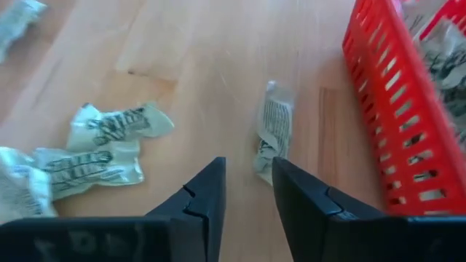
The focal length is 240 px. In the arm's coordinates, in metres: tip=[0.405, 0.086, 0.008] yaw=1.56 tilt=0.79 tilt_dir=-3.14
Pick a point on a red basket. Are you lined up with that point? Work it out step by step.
Red basket: at (394, 84)
Spot straight below the gripper: (252, 178)
Gap right in the image ≈ 0.060 m
Gap up in the image ≈ 0.031 m
Image right, in the arm's axes = (cos(yaw), sin(yaw)) = (cos(1.56), sin(1.56)) = (0.011, 1.000)
Image up, in the arm's axes = (-sin(yaw), cos(yaw)) = (-1.000, 0.011)
Move = gap right × image right + gap up × image up = 0.060 × (0.011, 1.000) + 0.031 × (-1.000, 0.011) = (-0.030, 0.060) m
New position = tip + move = (0.405, 0.086) + (-0.030, 0.060) = (0.375, 0.146) m
Distance to move = √((-0.030)² + 0.060²) = 0.067 m
Lined up (within 0.02 m)? 0.067 ≥ 0.02, so no
